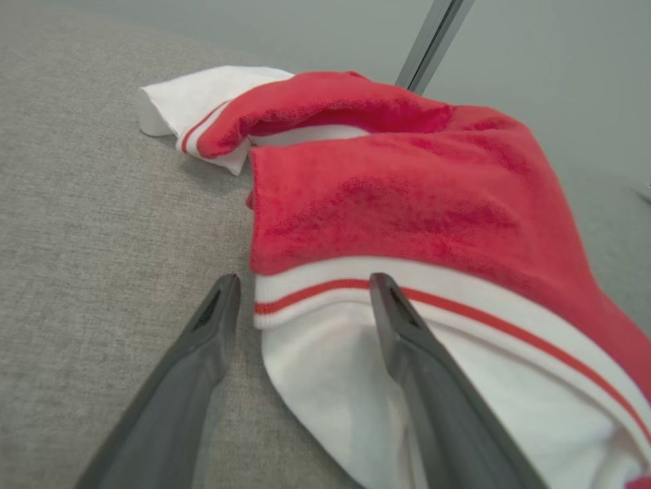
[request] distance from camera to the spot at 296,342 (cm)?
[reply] 11.0 cm
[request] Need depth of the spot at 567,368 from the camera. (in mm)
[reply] 98 mm
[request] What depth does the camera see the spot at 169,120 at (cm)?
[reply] 16.4 cm
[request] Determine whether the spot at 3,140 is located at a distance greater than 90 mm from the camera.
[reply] Yes
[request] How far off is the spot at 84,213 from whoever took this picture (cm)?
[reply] 13.1 cm
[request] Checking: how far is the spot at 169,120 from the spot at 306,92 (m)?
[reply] 0.070 m
